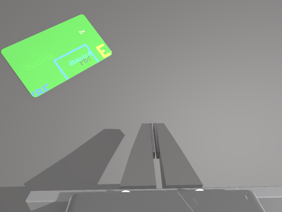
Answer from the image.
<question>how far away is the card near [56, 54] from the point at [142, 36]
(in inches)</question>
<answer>3.6 in</answer>
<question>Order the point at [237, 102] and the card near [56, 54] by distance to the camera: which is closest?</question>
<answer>the card near [56, 54]</answer>
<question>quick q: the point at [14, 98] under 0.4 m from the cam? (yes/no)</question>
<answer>yes</answer>
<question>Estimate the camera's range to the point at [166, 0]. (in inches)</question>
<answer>8.9 in</answer>
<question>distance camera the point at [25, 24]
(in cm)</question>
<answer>17.6 cm</answer>
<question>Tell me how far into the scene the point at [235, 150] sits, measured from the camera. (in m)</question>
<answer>0.199 m</answer>
